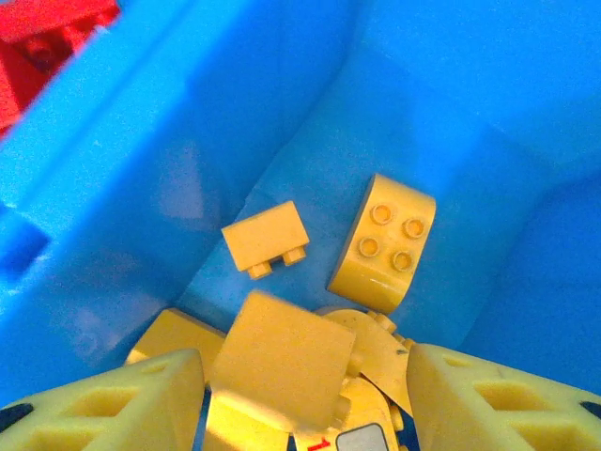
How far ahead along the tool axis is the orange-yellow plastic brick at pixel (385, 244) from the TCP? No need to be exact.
3 in
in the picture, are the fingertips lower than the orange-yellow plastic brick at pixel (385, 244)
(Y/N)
Y
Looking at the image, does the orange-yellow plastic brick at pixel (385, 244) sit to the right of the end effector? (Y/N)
Y
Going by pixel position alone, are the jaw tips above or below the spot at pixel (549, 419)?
above
